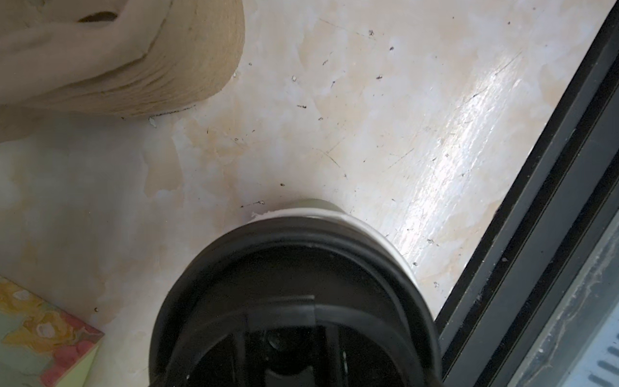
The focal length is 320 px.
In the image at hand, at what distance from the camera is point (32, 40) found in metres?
0.094

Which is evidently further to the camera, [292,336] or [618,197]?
[618,197]

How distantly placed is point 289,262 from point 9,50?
105 millimetres

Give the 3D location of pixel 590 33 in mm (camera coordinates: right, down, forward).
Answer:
(167, -89, 209)

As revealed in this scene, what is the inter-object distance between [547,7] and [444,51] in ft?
0.203

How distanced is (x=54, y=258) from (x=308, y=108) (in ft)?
0.714

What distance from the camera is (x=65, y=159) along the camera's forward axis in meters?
0.224

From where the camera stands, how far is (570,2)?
207 millimetres

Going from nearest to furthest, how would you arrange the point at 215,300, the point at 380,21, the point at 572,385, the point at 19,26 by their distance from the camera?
the point at 215,300 < the point at 19,26 < the point at 380,21 < the point at 572,385

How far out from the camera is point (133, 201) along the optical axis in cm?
22.6

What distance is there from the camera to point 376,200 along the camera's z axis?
0.223 meters

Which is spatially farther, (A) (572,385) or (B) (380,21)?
(A) (572,385)

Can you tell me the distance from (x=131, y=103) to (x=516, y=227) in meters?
0.237

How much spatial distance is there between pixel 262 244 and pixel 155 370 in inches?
1.86

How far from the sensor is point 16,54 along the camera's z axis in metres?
0.095

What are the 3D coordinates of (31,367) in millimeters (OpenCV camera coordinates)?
(-176, 103, 189)

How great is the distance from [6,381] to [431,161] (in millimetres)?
288

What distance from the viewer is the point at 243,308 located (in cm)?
7.3

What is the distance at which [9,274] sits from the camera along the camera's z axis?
0.236 metres

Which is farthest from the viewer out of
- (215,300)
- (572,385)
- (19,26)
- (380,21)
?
(572,385)

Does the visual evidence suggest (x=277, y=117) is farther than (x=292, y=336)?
Yes

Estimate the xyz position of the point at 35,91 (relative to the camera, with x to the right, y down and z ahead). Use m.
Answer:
(-0.085, -0.030, 0.096)

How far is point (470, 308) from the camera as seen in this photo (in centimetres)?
23.1
